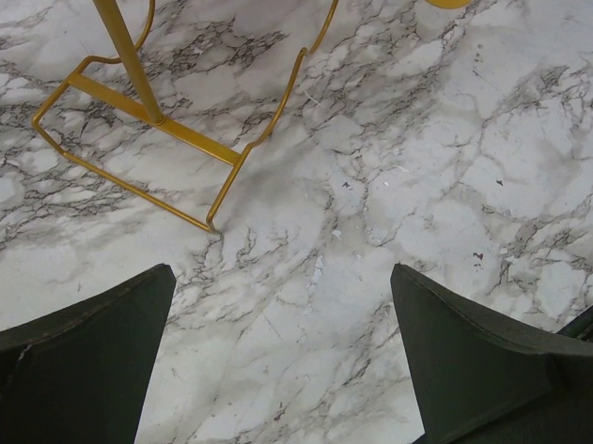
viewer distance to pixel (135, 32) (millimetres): 359
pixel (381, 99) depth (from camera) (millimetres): 366
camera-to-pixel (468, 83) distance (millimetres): 382
